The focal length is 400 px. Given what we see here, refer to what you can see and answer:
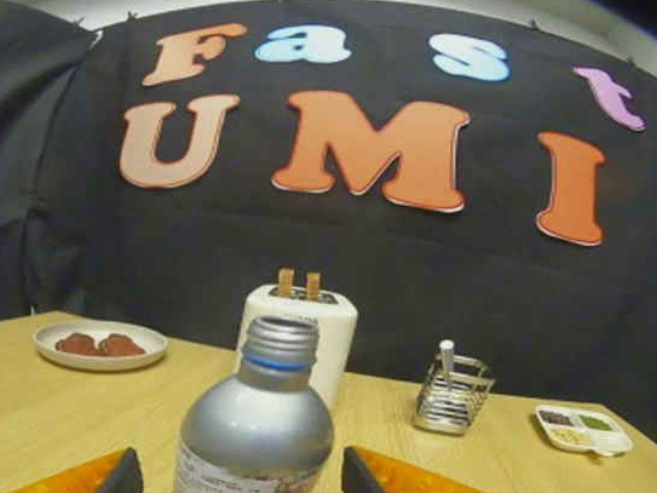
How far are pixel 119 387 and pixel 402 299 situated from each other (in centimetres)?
56.0

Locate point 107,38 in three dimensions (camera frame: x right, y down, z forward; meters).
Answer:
(-0.566, -0.747, 0.877)

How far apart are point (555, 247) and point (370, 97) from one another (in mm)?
519

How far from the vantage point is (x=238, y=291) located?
83.2 centimetres

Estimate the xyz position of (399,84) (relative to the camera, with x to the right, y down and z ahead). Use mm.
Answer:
(175, -412, 802)

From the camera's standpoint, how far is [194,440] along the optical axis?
0.14m

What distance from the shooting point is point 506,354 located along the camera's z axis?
751mm

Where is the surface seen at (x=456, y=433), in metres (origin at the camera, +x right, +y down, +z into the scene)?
(0.182, 0.261, 0.445)

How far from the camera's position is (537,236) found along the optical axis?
0.75 metres

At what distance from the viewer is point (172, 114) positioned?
87.9 centimetres

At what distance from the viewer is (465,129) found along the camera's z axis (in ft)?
2.55

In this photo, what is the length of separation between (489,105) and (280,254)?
1.990 feet

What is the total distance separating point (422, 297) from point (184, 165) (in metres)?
0.62

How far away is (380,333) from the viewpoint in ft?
2.59

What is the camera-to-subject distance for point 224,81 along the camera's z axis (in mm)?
863

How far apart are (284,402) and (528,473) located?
1.254 ft

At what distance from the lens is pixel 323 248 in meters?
0.81

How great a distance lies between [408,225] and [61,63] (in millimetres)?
1052
